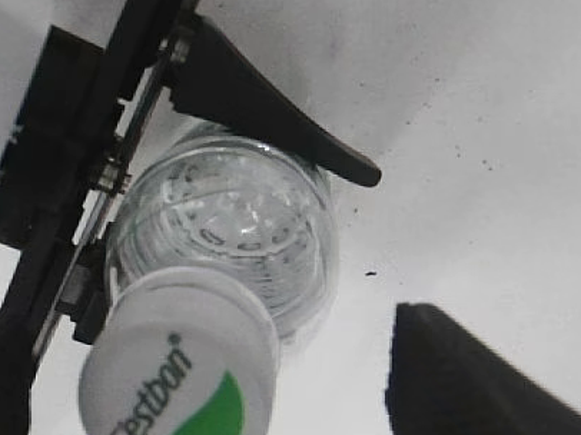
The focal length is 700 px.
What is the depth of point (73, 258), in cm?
21.9
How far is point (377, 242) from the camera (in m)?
0.280
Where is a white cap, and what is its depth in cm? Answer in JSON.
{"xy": [181, 368], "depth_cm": 10.6}
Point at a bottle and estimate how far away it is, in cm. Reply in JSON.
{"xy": [222, 253], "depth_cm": 16.9}
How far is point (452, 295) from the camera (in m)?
0.280
